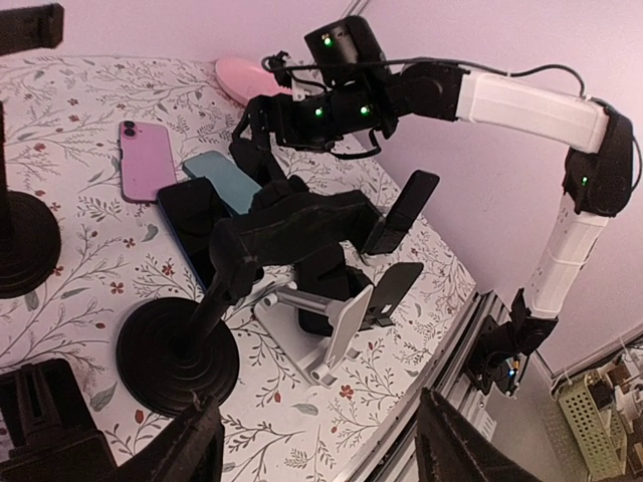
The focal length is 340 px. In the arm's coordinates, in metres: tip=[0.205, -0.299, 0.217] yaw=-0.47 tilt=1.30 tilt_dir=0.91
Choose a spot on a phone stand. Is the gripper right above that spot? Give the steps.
Phone stand: at (302, 346)
Spot straight below the gripper: (172, 459)
Offset right in the image ~ 0.112 m
Offset up in the image ~ 0.140 m
Image right, in the arm's axes = (cos(yaw), sin(yaw)) = (cos(-0.47), sin(-0.47)) = (0.892, -0.453)
Image up, in the arm's axes = (-sin(yaw), cos(yaw)) = (0.453, 0.892)
Move = offset right * image right + offset up * image up = 0.112 * (0.892, -0.453) + 0.140 * (0.453, 0.892) = (0.163, 0.074) m
New position = tip + move = (0.205, -0.299) + (0.163, 0.074) = (0.368, -0.225) m
Distance to move = sqrt(0.163**2 + 0.074**2) = 0.179 m
Lined up (within 0.02 m)? 0.179 >= 0.02, so no
